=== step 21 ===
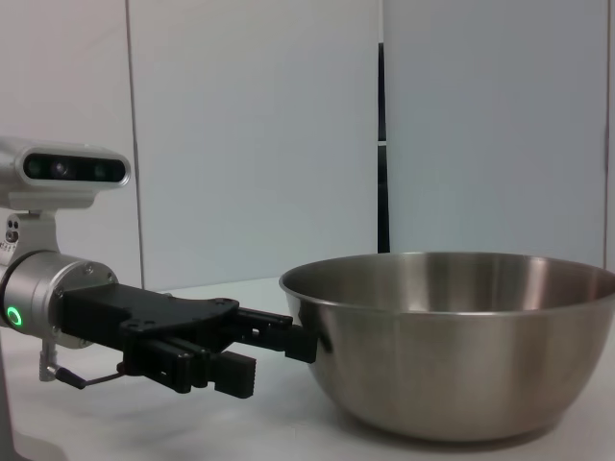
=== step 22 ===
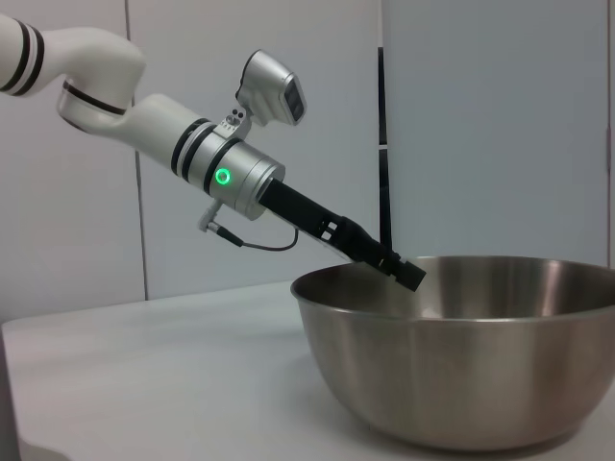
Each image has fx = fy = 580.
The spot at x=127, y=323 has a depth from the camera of 72.1 cm.
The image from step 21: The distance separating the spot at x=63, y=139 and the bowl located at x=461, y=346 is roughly 61.7 cm.
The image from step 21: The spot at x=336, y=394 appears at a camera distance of 39.5 cm.
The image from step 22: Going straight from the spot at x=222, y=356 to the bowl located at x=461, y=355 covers 31.5 cm.
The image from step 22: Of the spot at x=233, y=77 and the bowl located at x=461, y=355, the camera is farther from the spot at x=233, y=77.
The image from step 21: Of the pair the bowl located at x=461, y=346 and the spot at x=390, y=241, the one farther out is the spot at x=390, y=241.
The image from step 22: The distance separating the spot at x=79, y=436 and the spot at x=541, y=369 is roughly 32.0 cm.
